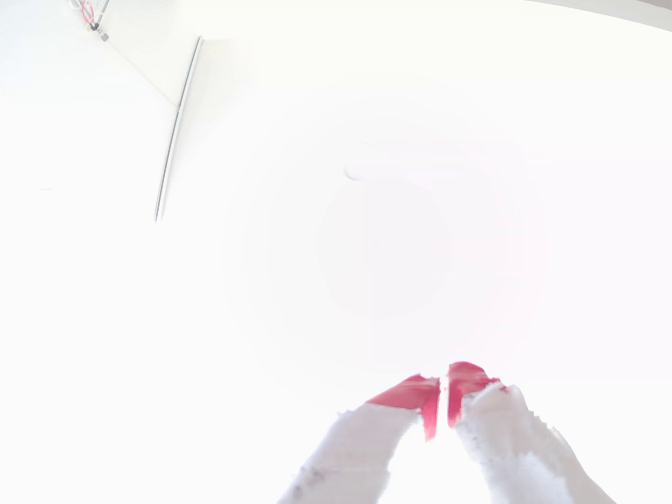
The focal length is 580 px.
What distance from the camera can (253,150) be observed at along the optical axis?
11.68 inches

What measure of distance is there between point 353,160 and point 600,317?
0.479ft

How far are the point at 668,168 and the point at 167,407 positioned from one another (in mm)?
298

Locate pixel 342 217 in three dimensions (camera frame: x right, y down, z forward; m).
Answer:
(0.003, -0.017, 0.284)

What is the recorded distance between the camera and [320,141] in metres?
0.291

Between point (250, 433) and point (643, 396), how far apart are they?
20.2cm

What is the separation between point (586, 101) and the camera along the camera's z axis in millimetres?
271

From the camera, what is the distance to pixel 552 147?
0.272 meters

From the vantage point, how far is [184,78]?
314 millimetres

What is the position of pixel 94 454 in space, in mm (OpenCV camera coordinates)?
(-149, 119, 293)

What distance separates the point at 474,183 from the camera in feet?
0.902

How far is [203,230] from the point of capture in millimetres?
297

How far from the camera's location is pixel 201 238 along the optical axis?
296 millimetres

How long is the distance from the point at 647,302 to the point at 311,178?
7.17 inches

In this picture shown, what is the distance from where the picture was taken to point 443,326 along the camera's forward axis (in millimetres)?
269

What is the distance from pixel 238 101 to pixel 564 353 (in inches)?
8.45

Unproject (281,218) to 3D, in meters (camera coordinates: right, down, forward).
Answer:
(-0.028, -0.017, 0.289)
